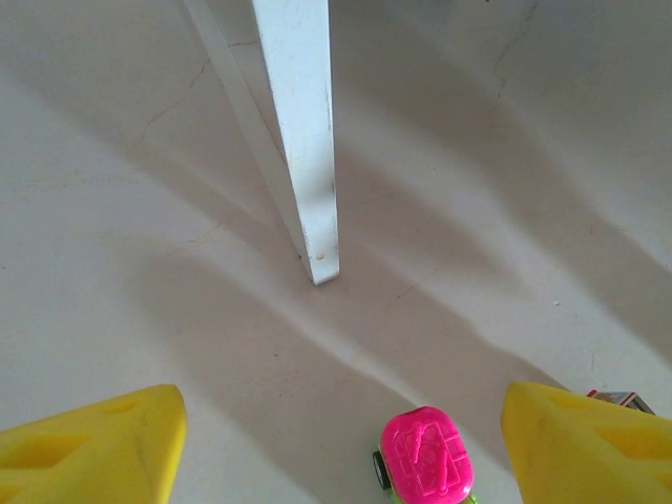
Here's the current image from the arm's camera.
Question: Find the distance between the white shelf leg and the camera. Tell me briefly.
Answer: About 0.094 m.

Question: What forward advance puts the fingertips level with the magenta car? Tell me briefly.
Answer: Still 0.017 m.

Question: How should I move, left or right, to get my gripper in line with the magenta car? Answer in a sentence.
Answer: It's right for the magenta car.

